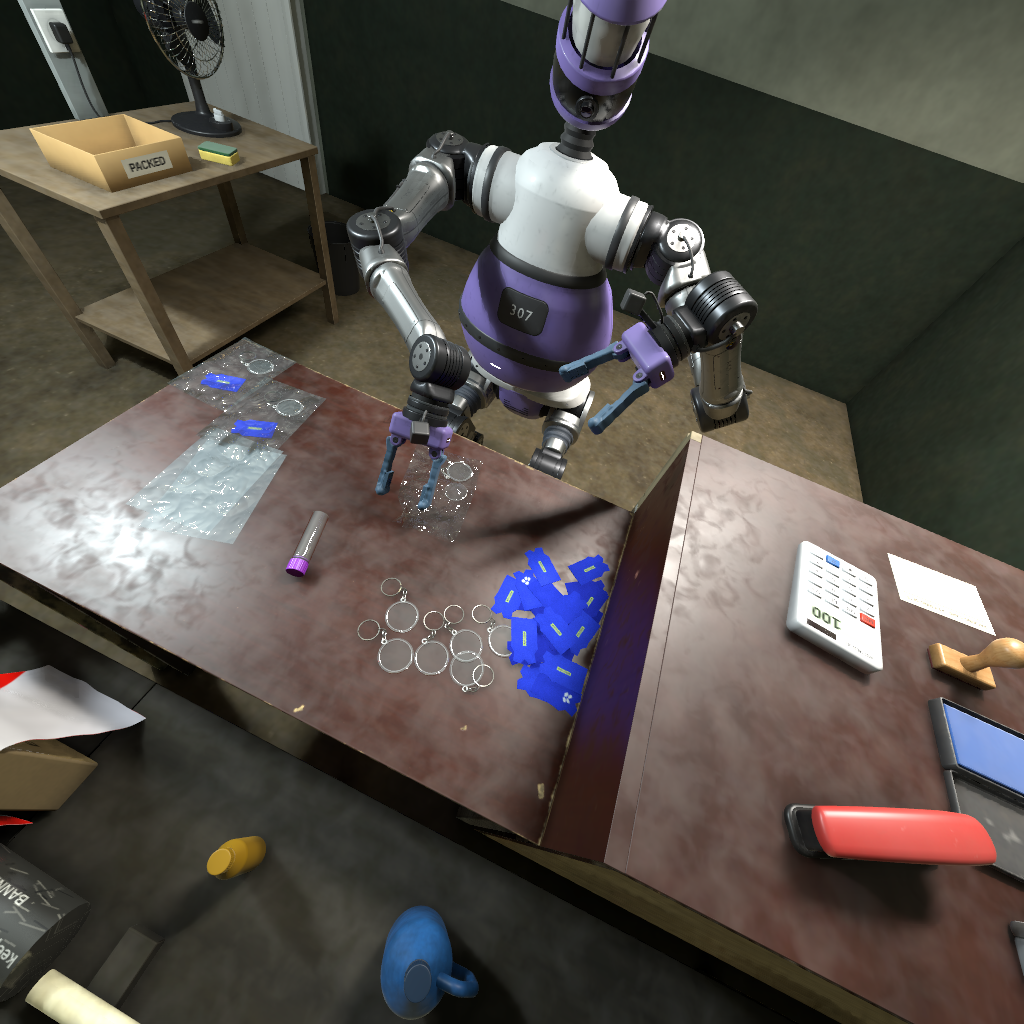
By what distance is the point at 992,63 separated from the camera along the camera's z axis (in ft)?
5.204

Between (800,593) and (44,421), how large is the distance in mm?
2253

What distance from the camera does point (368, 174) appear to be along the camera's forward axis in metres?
2.723

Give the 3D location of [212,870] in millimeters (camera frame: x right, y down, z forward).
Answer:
(-335, 401, 470)

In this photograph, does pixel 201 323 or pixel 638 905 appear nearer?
pixel 638 905

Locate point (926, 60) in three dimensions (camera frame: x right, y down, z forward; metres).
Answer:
(1.613, -1.757, 1.636)

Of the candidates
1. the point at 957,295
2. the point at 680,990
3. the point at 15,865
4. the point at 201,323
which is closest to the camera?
the point at 15,865

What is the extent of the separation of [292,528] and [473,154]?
824mm

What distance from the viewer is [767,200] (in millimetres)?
2091

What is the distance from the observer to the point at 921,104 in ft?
5.622

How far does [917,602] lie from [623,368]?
2.047 meters

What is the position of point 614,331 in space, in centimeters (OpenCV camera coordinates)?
(63.1, -111.1, 258.8)

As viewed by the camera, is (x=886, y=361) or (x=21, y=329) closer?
(x=21, y=329)

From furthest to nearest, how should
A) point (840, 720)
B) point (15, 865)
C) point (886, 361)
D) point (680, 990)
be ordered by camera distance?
point (886, 361) → point (680, 990) → point (15, 865) → point (840, 720)

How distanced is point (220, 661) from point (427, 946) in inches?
16.19

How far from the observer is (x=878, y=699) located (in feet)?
1.502

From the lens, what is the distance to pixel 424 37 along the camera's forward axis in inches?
84.34

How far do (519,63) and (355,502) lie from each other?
260.7 centimetres

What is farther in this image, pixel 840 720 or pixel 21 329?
pixel 21 329

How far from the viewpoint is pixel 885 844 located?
12.92 inches

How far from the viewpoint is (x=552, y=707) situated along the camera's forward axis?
1.917 ft

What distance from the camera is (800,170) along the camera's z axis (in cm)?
197.4

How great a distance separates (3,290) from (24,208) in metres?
0.780
